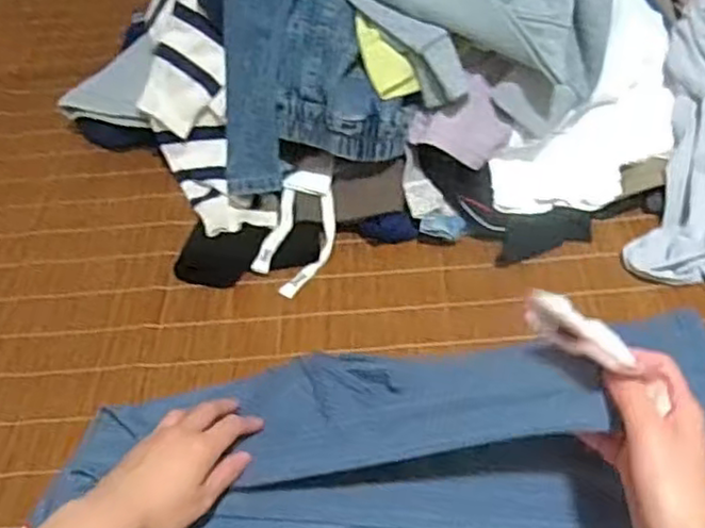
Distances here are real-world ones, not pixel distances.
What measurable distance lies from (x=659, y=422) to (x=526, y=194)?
371 millimetres

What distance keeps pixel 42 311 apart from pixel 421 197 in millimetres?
394

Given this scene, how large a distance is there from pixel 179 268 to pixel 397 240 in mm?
228

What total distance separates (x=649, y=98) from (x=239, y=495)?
594 mm

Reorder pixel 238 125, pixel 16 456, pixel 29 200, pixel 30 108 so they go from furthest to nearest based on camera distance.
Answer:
pixel 30 108 > pixel 29 200 > pixel 238 125 > pixel 16 456

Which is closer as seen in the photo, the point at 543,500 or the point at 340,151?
the point at 543,500

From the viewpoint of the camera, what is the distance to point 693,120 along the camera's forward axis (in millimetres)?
729

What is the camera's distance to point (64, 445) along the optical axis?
626 millimetres

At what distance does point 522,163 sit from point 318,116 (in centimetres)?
23.0

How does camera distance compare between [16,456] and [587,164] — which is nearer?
[16,456]

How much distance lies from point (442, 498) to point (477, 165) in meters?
0.342

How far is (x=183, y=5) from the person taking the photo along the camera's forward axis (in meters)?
0.806

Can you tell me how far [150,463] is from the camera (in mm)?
513

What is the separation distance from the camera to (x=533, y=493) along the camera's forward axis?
0.545 metres

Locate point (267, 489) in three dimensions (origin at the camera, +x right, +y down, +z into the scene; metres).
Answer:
(-0.064, 0.172, 0.559)

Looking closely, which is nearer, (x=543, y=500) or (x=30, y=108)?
(x=543, y=500)

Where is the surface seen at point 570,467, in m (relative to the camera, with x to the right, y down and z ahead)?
(0.165, 0.154, 0.545)

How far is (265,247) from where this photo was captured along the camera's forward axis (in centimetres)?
76.1

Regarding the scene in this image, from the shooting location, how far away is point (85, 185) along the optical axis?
0.869 metres

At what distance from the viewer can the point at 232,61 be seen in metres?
0.765

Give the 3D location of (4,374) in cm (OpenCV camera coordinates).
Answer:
(-32.2, 10.2, 69.2)

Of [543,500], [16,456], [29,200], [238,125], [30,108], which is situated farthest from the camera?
[30,108]

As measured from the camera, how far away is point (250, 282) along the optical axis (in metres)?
0.742
